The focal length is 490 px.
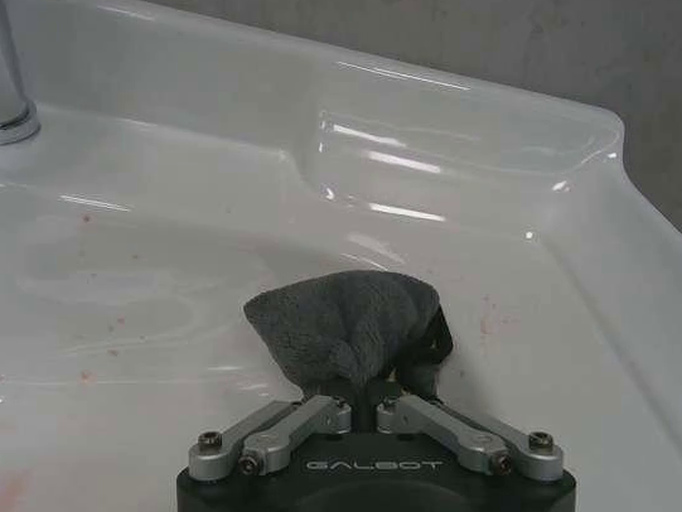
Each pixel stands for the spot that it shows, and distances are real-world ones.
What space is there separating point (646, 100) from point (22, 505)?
470 mm

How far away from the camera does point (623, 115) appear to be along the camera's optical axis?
0.372 metres

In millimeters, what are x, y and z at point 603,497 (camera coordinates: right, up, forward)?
(105, -97, 193)

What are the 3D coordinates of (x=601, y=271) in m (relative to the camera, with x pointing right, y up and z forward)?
(0.154, -0.009, 0.291)

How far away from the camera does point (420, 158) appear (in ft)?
1.056

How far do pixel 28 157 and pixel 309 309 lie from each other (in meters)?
0.185

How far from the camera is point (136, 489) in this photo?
237 millimetres

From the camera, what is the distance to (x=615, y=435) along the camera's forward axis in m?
0.222

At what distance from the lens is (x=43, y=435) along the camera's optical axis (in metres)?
0.260

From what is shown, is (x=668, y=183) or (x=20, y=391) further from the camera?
(x=668, y=183)

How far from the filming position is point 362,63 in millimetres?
316

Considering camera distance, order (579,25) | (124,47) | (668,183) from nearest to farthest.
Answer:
(124,47) < (579,25) < (668,183)

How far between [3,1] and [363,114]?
20.1cm

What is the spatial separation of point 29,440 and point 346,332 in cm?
19.3

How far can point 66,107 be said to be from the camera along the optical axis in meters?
0.303

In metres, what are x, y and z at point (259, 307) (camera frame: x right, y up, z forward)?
(-0.037, -0.023, 0.223)

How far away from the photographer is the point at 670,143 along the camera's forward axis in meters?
0.389

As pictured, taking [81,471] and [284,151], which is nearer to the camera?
[81,471]

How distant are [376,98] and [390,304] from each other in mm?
162

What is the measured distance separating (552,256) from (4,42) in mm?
332

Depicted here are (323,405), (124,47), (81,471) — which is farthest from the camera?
(124,47)

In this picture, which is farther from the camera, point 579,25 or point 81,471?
point 579,25

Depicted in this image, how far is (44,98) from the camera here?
0.300 meters
